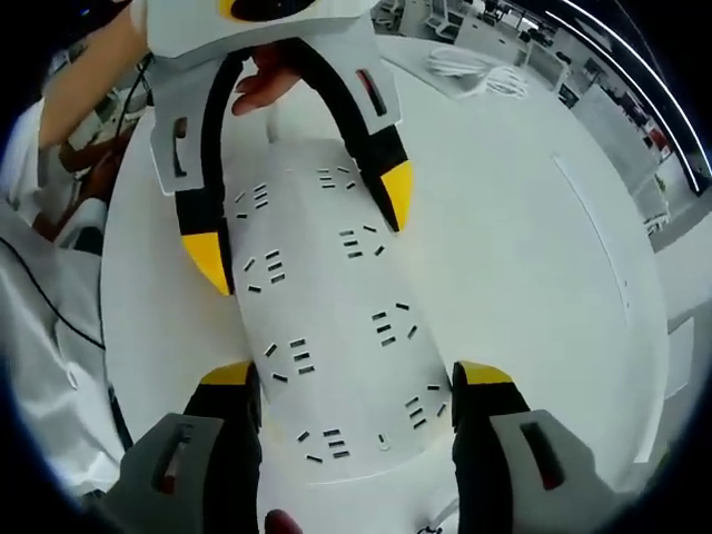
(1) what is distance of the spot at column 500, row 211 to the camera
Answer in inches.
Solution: 7.0 in
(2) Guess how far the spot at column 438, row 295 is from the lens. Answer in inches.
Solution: 5.7 in
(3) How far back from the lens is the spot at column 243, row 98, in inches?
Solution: 4.2 in
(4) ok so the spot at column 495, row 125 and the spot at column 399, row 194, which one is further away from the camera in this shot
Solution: the spot at column 495, row 125
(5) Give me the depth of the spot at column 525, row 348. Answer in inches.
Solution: 5.4 in
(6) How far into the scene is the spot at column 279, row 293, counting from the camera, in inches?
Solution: 4.4 in
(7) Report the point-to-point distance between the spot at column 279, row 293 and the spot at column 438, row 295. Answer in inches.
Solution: 3.9 in
